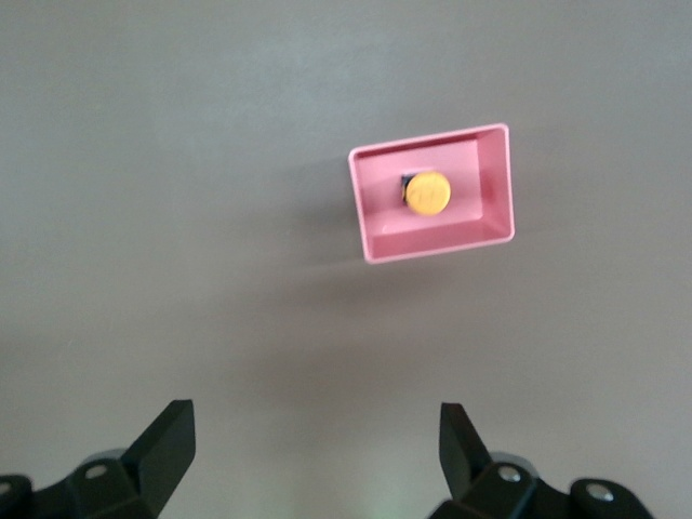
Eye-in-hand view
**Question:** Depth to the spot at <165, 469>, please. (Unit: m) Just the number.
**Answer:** 0.127

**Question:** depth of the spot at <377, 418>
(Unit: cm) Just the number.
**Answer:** 53.6

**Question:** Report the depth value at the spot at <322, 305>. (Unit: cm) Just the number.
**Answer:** 49.2

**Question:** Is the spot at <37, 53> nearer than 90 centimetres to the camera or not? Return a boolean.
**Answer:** True

